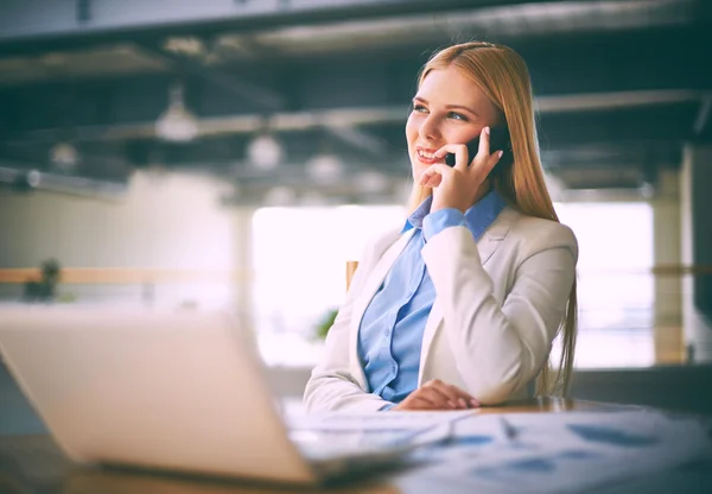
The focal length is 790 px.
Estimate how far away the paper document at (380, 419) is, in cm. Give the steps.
Opposite edges: (285, 418), (472, 414)
Actual size ≈ 23.5 cm
Size in the image = √((472 - 285)² + (418 - 414)²) = 187 px
Depth = focal length × actual size / size in the image = 790 × 23.5 / 187 = 99.3 cm
